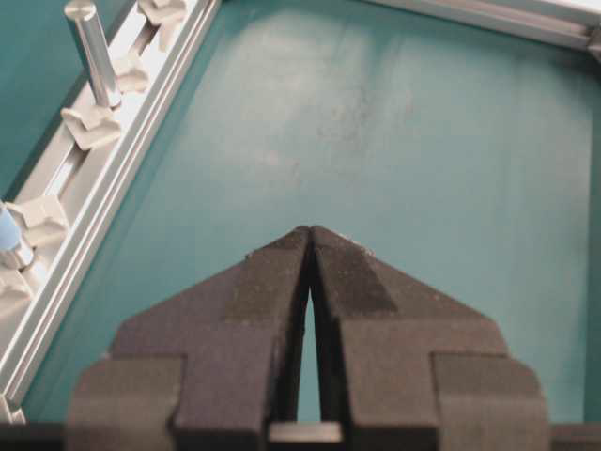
- the peg at (95, 57) depth (millimetres): 242
